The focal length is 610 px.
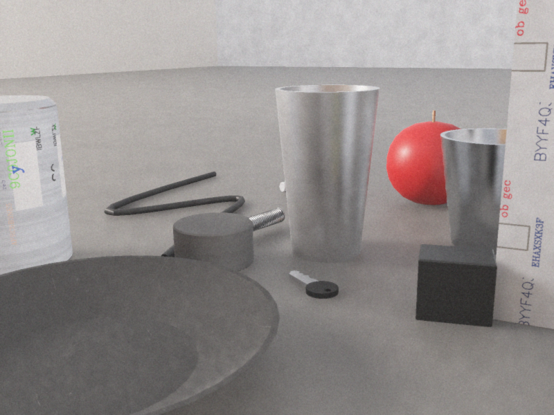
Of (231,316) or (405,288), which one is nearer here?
(231,316)

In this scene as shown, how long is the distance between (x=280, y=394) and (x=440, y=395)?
66 mm

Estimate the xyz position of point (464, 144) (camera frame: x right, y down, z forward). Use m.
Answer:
(0.122, -0.041, 0.398)

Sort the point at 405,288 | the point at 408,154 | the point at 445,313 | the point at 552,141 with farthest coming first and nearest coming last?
the point at 408,154
the point at 405,288
the point at 445,313
the point at 552,141

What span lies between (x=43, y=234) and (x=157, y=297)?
0.102 m

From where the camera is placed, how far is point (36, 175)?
1.215 feet

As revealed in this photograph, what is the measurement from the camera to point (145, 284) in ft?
1.098

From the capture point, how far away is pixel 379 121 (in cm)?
112.2

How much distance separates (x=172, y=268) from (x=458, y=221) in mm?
204

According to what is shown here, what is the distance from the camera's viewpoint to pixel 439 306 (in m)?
0.314

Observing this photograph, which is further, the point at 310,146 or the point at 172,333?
the point at 310,146

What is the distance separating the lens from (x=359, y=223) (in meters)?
0.407

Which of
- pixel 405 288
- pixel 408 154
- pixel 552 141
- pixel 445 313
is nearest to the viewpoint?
pixel 552 141

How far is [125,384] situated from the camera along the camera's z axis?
256mm

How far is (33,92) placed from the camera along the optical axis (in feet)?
6.464

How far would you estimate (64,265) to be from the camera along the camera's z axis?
0.339m

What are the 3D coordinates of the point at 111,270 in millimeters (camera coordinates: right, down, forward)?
(-92, 35, 341)

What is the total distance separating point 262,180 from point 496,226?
298 millimetres

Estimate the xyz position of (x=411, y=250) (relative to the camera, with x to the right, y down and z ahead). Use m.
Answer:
(0.094, 0.030, 0.428)

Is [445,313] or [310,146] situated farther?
[310,146]

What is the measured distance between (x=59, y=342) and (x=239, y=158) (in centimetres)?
50.8

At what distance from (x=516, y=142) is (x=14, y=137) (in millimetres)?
276

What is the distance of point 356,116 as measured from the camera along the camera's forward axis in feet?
1.233
